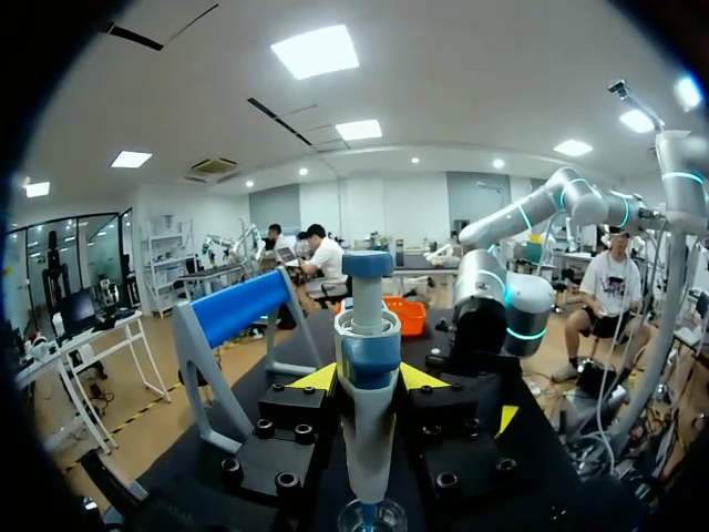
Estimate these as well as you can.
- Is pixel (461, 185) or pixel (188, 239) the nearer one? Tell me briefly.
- Looks like pixel (188, 239).
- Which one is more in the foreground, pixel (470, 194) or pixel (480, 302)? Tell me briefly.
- Should be pixel (480, 302).
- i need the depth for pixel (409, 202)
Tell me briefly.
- It's about 5.30 m away.
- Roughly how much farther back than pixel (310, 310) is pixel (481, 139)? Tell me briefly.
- About 0.54 m.
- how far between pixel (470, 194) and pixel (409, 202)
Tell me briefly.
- Somewhere around 1.57 m.
